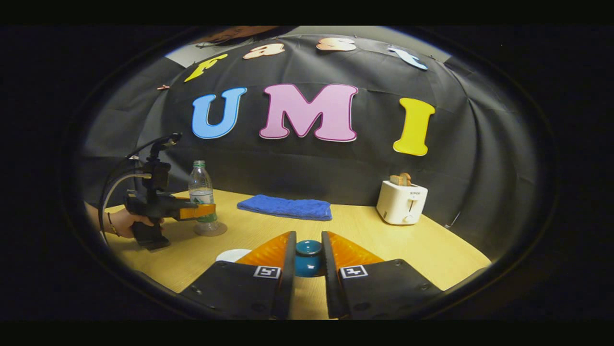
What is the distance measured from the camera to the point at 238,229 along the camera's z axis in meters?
0.351

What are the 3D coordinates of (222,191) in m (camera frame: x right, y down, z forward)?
(-0.472, 0.041, 0.709)

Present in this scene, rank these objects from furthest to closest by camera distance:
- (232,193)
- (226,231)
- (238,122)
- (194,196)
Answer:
1. (232,193)
2. (238,122)
3. (226,231)
4. (194,196)

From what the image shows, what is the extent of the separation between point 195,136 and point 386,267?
3.032 ft

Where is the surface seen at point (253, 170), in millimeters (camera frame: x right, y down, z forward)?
(-243, -71, 630)

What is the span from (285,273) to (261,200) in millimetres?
542

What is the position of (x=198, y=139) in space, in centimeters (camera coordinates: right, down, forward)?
(-61.6, -29.1, 59.1)

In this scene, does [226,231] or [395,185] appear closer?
[226,231]

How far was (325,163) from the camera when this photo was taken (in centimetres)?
57.1

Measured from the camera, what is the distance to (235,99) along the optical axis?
0.486 metres

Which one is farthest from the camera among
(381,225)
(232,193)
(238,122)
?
(232,193)

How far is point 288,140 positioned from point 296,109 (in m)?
0.150

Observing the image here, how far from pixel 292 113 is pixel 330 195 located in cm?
41.9

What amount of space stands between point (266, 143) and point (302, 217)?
0.366m

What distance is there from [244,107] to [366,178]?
0.635 metres

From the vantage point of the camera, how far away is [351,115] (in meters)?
0.474

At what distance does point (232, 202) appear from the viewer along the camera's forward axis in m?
0.564

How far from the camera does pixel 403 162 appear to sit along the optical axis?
19.97 inches

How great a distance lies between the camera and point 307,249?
119 mm

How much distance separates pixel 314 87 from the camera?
44.2 centimetres

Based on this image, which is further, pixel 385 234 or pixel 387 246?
pixel 385 234

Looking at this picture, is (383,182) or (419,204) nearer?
(419,204)

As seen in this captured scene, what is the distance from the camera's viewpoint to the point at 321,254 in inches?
4.56
